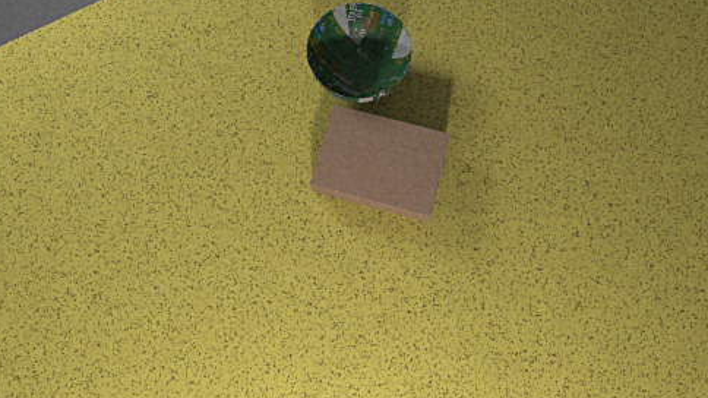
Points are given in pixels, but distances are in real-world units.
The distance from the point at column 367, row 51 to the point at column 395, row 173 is 221 millimeters.
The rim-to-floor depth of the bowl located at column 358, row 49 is 76 millimeters.
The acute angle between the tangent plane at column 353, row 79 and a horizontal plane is 1°.
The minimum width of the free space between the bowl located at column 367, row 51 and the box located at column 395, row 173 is 9 millimeters.
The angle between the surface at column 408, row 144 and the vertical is 90°.
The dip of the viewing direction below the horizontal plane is 79°.
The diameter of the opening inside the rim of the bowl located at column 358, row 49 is 152 millimeters.
